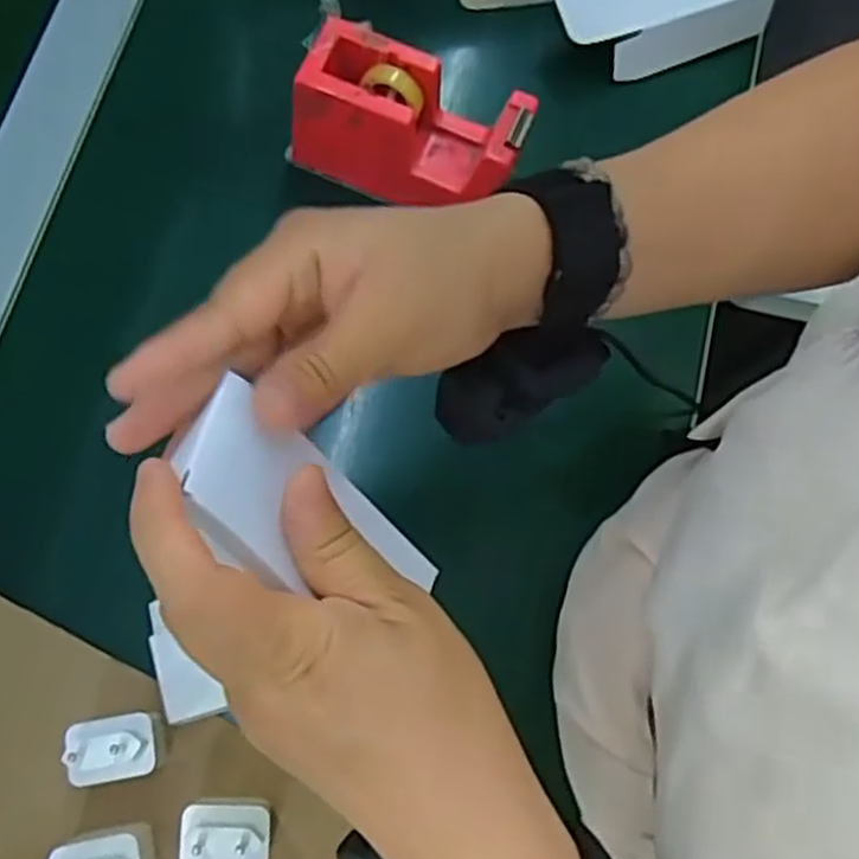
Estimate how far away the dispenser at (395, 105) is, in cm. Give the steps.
Endpoints: (294, 78), (513, 171)
Physical span: about 13.7 cm
Span in pixels = sqrt((513 - 294)^2 + (171 - 78)^2) = 238 px
Focal length: about 840 px
Depth = focal length * physical span / span in pixels = 840 * 13.7 / 238 = 48.4 cm
